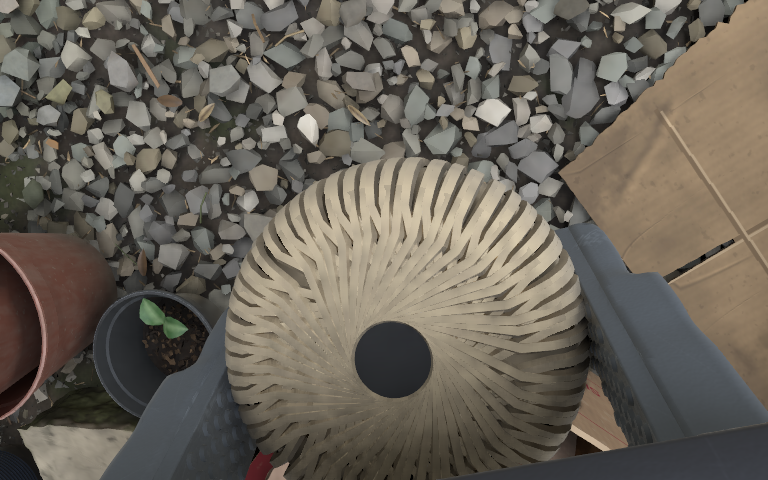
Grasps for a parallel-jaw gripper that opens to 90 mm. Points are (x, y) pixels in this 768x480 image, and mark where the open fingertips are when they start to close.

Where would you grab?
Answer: [[10, 200], [69, 182]]

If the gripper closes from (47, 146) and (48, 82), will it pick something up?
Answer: No

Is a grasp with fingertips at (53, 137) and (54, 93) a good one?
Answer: No

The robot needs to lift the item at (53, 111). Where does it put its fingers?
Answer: [[40, 100], [69, 132]]

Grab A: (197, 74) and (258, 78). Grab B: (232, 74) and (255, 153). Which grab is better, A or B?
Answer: A

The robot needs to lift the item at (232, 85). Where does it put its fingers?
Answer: [[223, 110], [233, 53]]

